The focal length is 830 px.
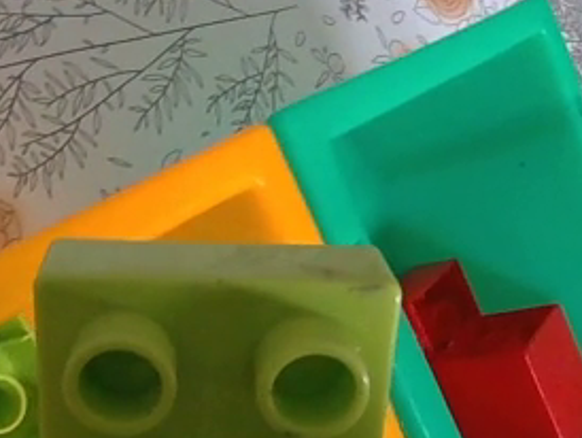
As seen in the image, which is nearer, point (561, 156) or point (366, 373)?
point (366, 373)

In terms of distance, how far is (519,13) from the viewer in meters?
0.240

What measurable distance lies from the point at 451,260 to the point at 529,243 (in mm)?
26

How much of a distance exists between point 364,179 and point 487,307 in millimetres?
61

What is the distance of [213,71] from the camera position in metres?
0.267

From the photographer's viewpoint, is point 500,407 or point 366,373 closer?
point 366,373

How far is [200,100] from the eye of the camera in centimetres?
26.1

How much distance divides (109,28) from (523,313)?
157 millimetres

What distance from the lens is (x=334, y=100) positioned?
0.182m

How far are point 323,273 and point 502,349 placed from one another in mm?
197

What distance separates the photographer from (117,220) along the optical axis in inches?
5.56

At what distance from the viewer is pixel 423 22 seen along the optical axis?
34.8cm

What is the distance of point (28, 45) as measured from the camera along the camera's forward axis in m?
0.223

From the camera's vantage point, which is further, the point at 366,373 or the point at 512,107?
the point at 512,107

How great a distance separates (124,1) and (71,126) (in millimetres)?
46

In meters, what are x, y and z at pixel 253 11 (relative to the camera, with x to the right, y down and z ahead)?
(-0.013, -0.069, 0.284)

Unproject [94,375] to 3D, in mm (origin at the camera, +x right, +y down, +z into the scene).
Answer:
(-18, 14, 74)

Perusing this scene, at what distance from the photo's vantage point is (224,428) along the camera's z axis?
0.077 meters

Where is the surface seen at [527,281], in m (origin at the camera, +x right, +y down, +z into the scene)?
(0.076, 0.021, 0.281)

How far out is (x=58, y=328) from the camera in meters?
0.072
